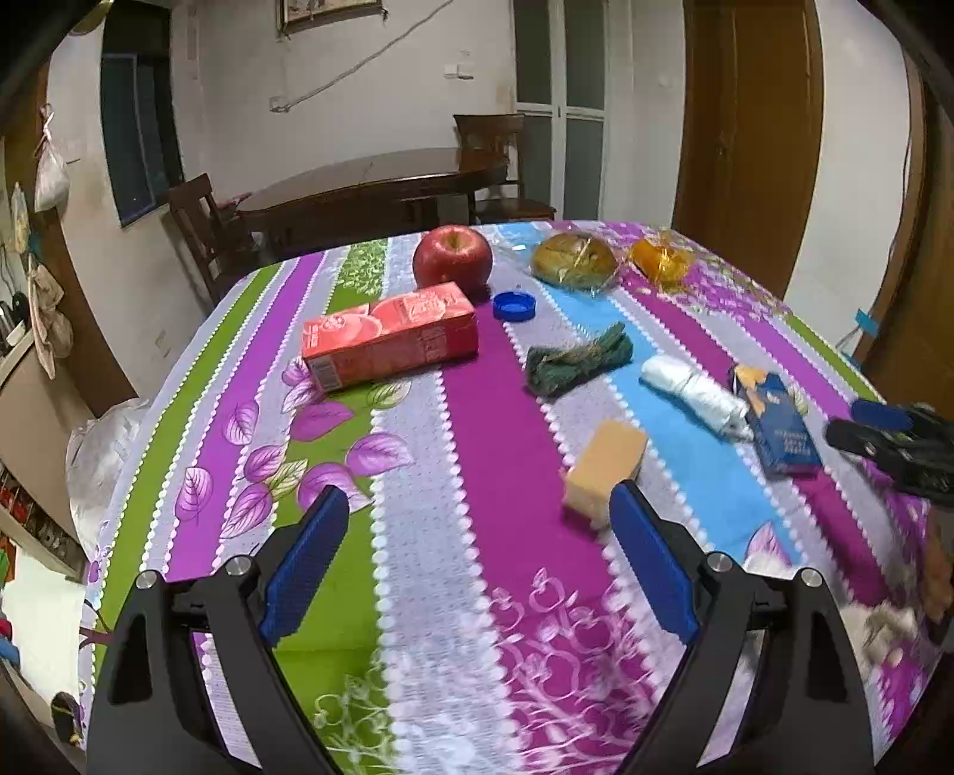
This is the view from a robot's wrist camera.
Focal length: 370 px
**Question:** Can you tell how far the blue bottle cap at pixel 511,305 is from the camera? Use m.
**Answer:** The camera is 0.345 meters from the blue bottle cap at pixel 511,305.

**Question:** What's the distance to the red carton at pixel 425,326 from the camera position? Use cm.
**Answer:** Roughly 25.9 centimeters from the viewpoint.

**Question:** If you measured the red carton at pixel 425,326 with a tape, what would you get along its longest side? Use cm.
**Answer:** It measures roughly 12.8 centimeters.

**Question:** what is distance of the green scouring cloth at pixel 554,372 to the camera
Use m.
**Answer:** The depth is 0.242 meters.

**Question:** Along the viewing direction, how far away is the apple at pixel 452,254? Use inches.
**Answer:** It's roughly 12.7 inches from the lens.

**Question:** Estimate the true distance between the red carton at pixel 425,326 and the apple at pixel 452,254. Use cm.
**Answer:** Roughly 10.5 centimeters in a straight line.

